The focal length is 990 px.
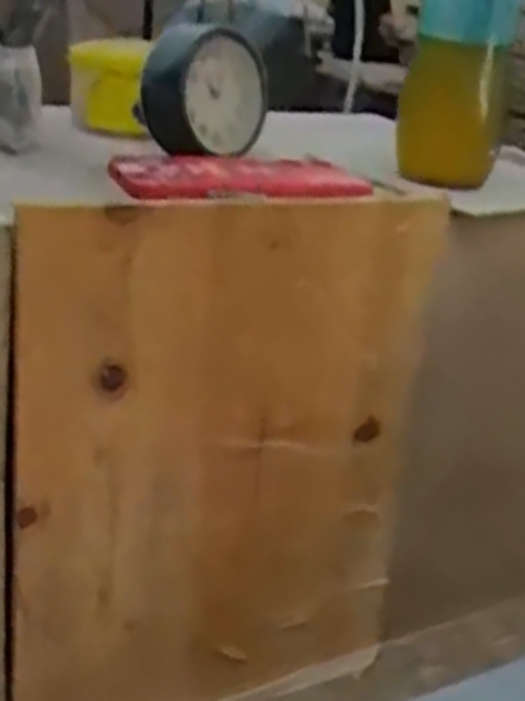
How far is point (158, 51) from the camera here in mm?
679

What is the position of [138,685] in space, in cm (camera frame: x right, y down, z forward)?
(-8.2, 22.2, 65.7)

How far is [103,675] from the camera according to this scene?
646mm

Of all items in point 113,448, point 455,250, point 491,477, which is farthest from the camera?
point 491,477

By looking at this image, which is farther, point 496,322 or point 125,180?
point 496,322

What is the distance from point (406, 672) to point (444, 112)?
1.398 feet

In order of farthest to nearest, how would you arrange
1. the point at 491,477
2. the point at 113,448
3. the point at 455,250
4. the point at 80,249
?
1. the point at 491,477
2. the point at 455,250
3. the point at 113,448
4. the point at 80,249

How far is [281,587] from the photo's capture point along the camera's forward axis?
0.671 meters

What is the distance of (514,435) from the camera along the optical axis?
76.2cm

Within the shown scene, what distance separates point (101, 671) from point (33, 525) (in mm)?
121

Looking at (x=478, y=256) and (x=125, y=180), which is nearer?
(x=125, y=180)

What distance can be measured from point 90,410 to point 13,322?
0.218 feet

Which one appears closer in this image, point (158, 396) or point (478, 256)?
point (158, 396)

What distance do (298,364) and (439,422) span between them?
16.7cm

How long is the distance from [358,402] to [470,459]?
15.9cm

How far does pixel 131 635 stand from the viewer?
0.641 metres

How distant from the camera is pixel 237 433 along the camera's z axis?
23.97 inches

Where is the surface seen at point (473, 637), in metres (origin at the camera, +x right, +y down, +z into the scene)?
(0.175, 0.237, 0.801)

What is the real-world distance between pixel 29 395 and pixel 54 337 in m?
0.037

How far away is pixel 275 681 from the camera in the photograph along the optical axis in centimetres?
70.4

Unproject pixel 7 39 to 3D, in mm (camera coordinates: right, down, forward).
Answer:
(-164, -201, 656)

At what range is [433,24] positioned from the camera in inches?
27.99

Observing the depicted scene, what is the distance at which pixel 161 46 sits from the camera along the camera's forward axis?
680 mm
